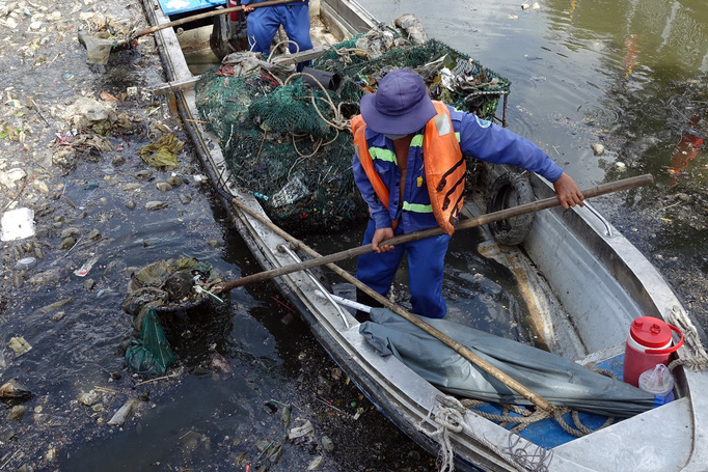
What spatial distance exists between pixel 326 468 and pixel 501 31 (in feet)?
22.0

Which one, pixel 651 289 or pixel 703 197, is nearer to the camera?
pixel 651 289

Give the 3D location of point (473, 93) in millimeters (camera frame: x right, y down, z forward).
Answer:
(887, -1058, 5033)

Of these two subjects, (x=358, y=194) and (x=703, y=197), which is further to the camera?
(x=703, y=197)

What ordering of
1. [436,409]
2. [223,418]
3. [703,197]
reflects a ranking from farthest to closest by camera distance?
[703,197] > [223,418] > [436,409]

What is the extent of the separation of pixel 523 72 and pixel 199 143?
14.1 ft

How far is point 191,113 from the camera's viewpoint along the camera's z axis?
5906 mm

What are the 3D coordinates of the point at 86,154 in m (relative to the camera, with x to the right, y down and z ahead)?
(-2.52, -0.78, 6.36)

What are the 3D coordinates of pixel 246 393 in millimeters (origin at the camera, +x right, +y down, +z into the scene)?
(-702, 1020, 4540)

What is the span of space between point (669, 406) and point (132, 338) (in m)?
3.29

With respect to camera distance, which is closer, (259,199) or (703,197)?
(259,199)

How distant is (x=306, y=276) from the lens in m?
4.39

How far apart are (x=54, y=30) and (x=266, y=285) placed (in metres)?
5.39

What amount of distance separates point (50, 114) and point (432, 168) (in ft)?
15.9

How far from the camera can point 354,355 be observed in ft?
12.9

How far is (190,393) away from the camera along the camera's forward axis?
451 cm

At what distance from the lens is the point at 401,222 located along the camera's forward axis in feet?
13.5

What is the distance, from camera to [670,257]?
5.66 m

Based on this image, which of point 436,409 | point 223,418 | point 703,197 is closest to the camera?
point 436,409

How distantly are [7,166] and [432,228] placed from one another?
4242 millimetres

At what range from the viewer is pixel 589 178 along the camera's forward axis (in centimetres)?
653

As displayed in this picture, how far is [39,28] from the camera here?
838 centimetres

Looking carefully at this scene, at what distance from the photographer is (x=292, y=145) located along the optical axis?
16.1ft
